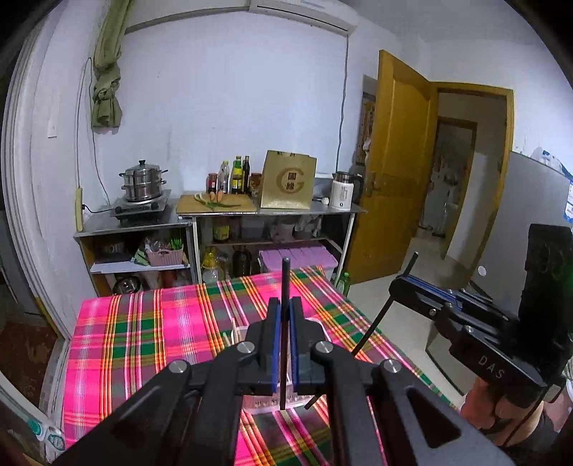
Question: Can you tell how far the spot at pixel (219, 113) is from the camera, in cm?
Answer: 124.2 centimeters

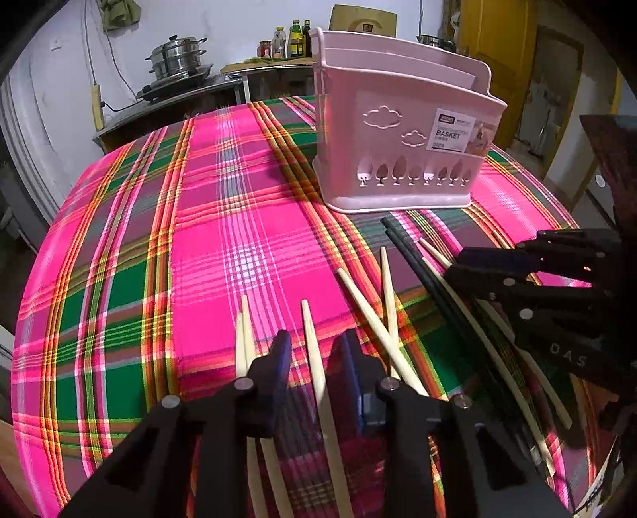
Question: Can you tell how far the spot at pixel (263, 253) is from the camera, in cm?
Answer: 16.2 centimeters

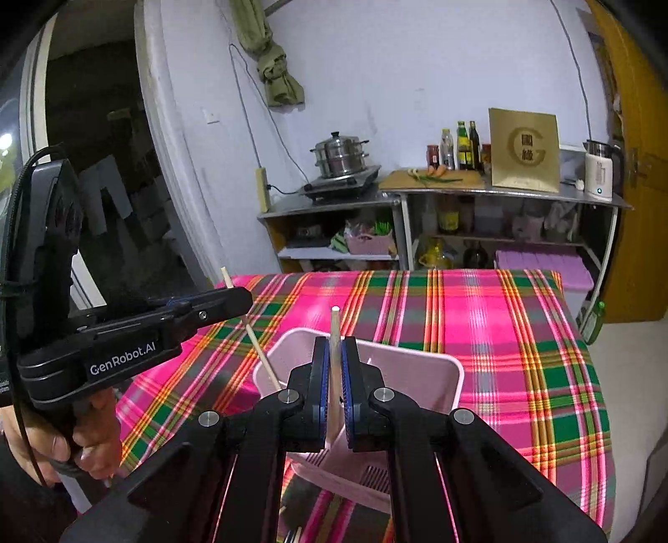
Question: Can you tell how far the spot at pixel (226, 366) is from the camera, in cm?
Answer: 38.9 centimeters

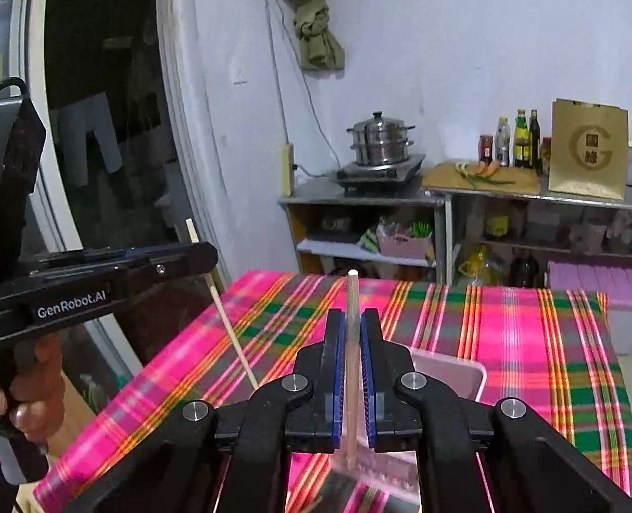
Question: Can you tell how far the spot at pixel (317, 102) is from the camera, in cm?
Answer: 157.7 centimeters

